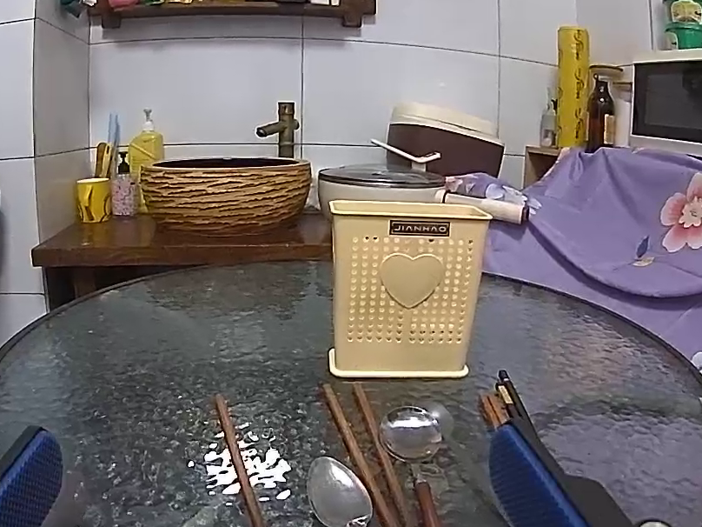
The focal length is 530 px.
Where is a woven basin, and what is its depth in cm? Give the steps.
Location: (225, 192)
Edges: (143, 199), (308, 194)
Apparent size = sqrt((308 - 143)^2 + (199 - 194)^2) = 165 px
Physical size: about 36.0 cm
Depth = focal length * physical size / apparent size = 530 * 36.0 / 165 = 115.6 cm
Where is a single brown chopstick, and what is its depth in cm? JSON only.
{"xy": [253, 505], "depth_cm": 32.0}
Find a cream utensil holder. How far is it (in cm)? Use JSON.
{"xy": [401, 288], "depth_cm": 46.9}
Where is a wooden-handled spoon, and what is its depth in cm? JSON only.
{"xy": [420, 470], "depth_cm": 34.7}
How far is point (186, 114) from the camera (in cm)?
143.2
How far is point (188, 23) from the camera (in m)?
1.363
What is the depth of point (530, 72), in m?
1.447
